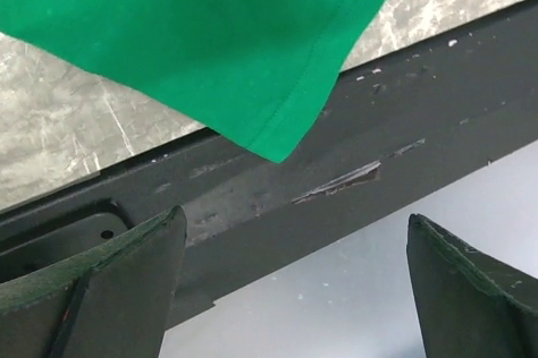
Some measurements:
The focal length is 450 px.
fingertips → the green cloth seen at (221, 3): 4.3 inches
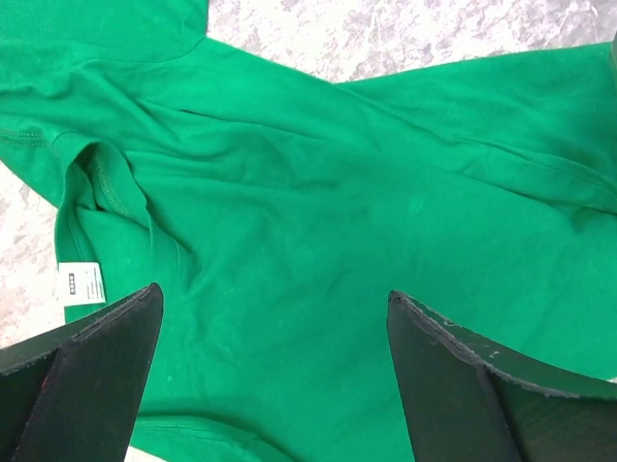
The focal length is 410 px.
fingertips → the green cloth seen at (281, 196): 7.1 inches
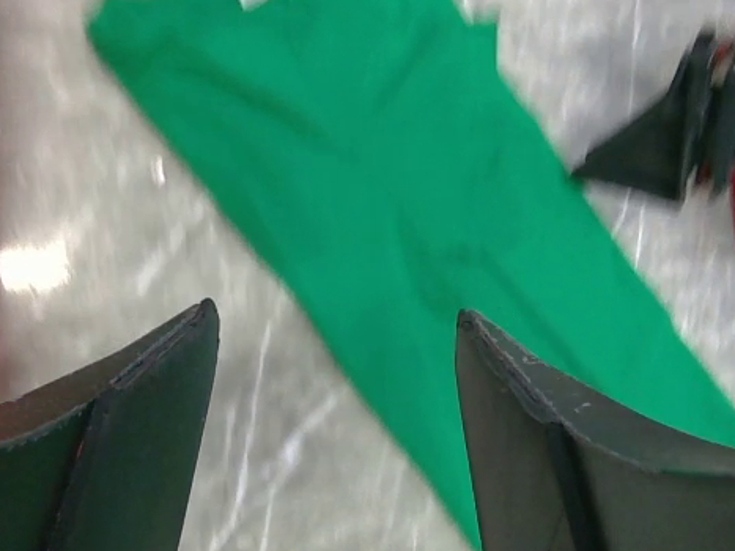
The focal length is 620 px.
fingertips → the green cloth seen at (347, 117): 10.6 inches
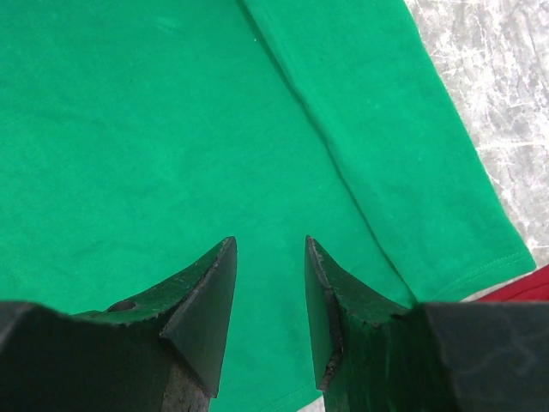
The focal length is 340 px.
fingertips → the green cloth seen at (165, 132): 5.2 inches
